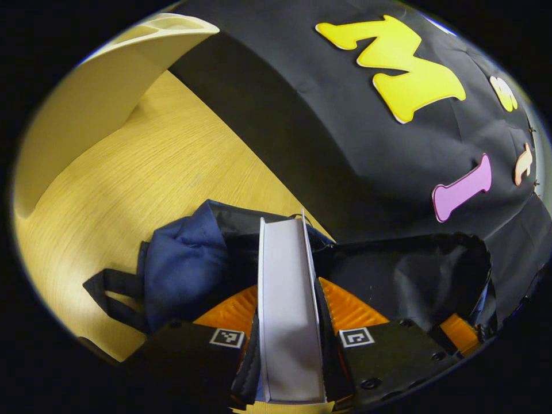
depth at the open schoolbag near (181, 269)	14.2 centimeters.
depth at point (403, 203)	41.3 centimeters.
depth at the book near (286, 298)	10.2 centimeters.
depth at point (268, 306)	9.9 centimeters.
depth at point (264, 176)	42.7 centimeters.
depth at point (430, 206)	38.6 centimeters.
